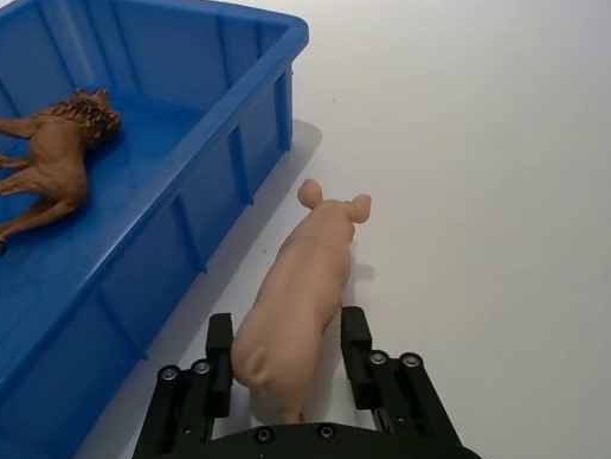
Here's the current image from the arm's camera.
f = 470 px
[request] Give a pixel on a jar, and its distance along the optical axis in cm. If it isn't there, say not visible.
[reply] not visible
[request] From where this photo was taken, how far away is point x=137, y=97 (cm)? Just the number.
[reply] 30.8
[request] At which pixel can you see the box, and how far away, in cm? If it isn't there, say not visible.
[reply] x=194, y=6, 24.6 centimetres
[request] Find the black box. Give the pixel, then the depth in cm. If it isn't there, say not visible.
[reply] not visible
